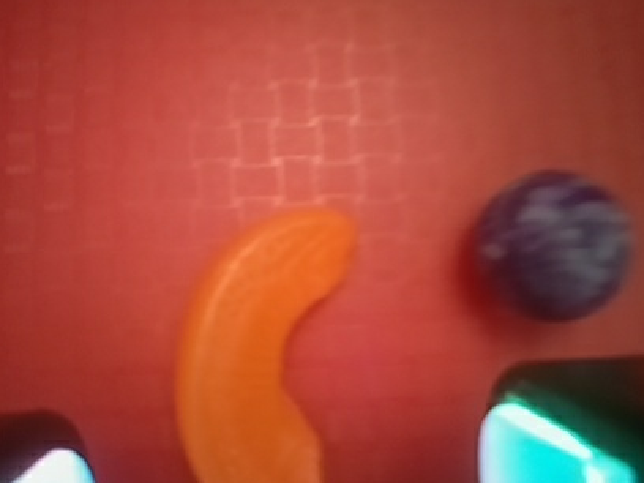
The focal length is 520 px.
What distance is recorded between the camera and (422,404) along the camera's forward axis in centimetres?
10.4

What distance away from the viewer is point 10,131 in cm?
10.4

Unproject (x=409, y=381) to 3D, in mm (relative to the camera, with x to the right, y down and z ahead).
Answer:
(18, 28, 104)

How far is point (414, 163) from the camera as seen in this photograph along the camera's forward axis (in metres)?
0.11

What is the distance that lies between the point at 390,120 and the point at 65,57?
0.07m

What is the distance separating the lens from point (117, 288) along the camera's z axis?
10.2 centimetres

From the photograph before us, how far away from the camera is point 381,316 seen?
0.346 ft

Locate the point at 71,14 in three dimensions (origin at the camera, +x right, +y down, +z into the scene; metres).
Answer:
(-0.054, -0.049, 0.109)

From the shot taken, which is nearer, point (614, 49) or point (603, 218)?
point (603, 218)

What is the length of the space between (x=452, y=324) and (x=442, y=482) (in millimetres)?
31

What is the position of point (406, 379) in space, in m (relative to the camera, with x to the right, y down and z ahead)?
(0.017, 0.028, 0.104)

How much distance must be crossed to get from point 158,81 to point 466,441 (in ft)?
0.32

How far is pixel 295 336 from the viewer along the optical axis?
0.10 m

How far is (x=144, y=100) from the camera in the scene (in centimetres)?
10.8

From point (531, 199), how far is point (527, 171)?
0.085 ft

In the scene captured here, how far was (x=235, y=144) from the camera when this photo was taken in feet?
0.35

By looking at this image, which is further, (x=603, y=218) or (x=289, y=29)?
(x=289, y=29)

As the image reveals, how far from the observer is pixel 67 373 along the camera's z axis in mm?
98

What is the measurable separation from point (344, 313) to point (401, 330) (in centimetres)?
1.2
